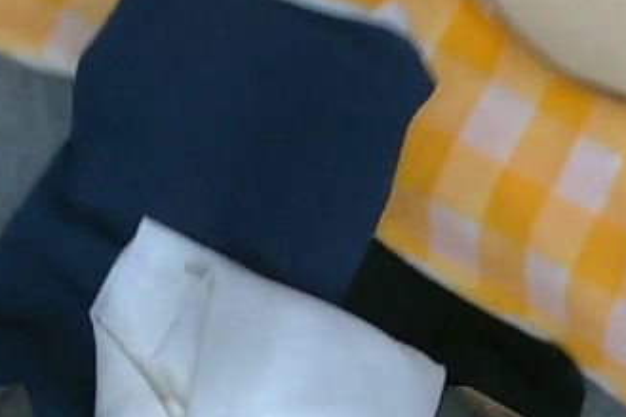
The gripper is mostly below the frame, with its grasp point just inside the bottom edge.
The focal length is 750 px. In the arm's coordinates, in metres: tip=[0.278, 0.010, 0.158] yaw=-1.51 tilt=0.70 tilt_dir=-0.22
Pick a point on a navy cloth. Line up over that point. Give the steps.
Navy cloth: at (242, 117)
Where the gripper would land: (161, 301)
Offset right in the picture ≈ 0.025 m
Offset up in the picture ≈ 0.061 m
Picture right, in the arm's axes = (cos(yaw), sin(yaw)) = (cos(-1.51), sin(-1.51)) = (0.061, -0.998)
Picture up, in the arm's axes = (-sin(yaw), cos(yaw)) = (0.998, 0.061)
Move = offset right × picture right + offset up × picture up = 0.025 × (0.061, -0.998) + 0.061 × (0.998, 0.061) = (0.062, -0.021) m
Target = tip + move = (0.278, 0.010) + (0.062, -0.021) = (0.340, -0.011) m
Distance to move = √(0.062² + (-0.021)²) = 0.065 m
Lined up before moving (within 0.02 m)? 0.065 ≥ 0.02, so no
